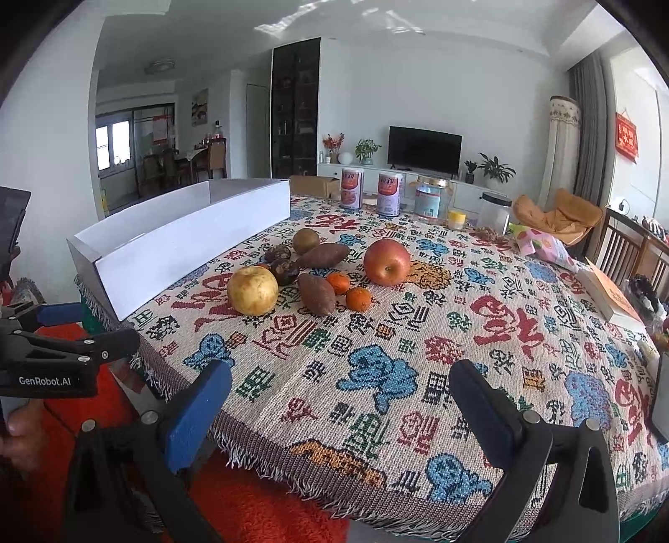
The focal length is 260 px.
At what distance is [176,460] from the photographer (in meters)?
0.054

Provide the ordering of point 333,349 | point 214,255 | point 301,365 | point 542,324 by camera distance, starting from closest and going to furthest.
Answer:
point 301,365 → point 333,349 → point 542,324 → point 214,255

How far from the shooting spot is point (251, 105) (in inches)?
149.45

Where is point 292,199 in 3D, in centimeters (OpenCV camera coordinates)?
(-15.5, -29.4, 82.0)

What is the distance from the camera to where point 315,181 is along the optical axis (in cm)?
294.4

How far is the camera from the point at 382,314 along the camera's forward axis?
31.7 centimetres

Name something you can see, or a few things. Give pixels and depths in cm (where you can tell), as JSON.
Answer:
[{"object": "book", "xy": [606, 293]}, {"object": "long white box", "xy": [184, 255], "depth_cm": 36.9}, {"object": "yellow apple", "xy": [252, 289], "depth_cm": 27.9}, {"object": "pink bag", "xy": [544, 247], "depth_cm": 47.7}, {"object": "red apple", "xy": [387, 262], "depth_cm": 34.1}]

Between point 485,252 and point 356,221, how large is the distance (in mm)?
320

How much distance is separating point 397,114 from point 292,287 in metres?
3.134

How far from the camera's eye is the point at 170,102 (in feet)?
12.057

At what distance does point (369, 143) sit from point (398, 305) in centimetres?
310.2

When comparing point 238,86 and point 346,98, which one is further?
point 238,86

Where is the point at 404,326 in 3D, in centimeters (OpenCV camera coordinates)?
(7.8, 4.7, 29.5)

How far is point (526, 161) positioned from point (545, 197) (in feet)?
1.603

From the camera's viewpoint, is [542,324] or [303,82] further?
[303,82]

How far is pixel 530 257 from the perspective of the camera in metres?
0.509

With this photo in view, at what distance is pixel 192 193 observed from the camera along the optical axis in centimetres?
63.3

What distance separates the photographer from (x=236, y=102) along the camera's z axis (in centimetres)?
350.3
